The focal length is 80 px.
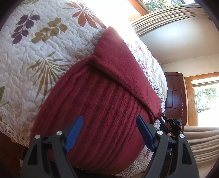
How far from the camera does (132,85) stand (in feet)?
0.72

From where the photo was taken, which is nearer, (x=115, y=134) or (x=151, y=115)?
(x=115, y=134)

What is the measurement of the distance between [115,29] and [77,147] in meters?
0.93

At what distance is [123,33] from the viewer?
0.74 meters

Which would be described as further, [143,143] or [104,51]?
[143,143]

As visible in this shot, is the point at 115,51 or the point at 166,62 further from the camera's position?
the point at 166,62

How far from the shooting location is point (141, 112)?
0.26m

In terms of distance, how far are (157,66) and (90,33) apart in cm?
119.3

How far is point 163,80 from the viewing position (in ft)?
3.48

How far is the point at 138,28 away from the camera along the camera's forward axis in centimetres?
119.8

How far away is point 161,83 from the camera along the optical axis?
101.8 centimetres

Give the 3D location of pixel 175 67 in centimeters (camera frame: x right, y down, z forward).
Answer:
(150.5, -58.5, 143.2)

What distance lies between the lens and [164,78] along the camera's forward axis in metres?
1.10

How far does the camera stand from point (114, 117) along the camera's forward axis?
18.4 centimetres

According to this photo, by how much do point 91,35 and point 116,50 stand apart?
8.3 centimetres

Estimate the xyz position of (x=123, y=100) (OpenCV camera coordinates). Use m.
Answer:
(0.034, 0.018, 0.204)

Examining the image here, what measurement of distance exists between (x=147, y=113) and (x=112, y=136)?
7.13 inches
